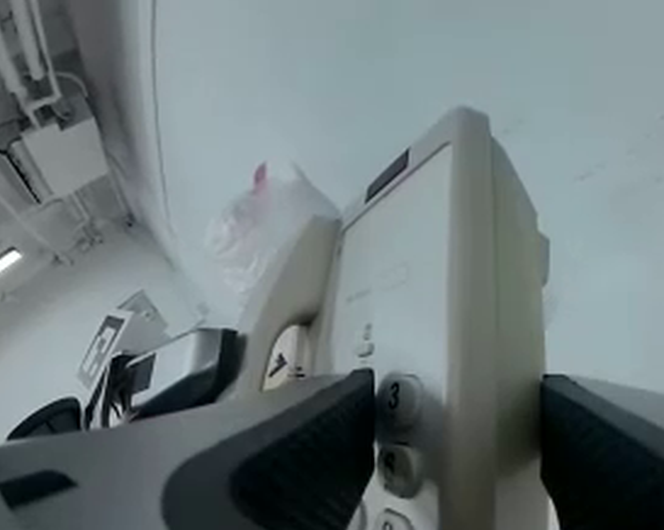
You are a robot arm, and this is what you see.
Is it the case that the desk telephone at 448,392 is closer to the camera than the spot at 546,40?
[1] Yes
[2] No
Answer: [1]
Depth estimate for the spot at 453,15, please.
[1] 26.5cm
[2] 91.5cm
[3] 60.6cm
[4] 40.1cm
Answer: [4]
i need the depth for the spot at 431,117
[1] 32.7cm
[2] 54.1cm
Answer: [2]
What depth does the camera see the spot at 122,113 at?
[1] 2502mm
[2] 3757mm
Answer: [1]
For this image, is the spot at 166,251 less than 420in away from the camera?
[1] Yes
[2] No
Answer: [1]
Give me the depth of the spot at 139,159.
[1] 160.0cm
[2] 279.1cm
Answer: [2]
